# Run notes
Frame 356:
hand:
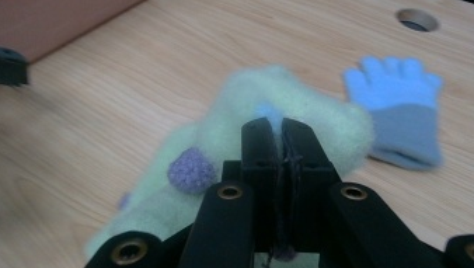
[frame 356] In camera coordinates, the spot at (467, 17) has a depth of 14.3 in.
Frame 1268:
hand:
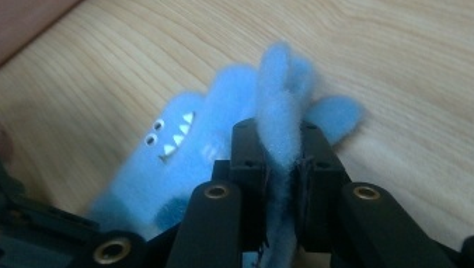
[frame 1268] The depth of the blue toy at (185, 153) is 4.3 in.
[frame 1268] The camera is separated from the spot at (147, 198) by 4.0 in.
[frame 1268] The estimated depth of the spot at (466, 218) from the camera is 3.7 in.
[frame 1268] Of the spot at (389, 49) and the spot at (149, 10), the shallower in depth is the spot at (389, 49).
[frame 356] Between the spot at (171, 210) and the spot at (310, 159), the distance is 3.5 in.
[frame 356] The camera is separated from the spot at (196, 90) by 10.7 in.
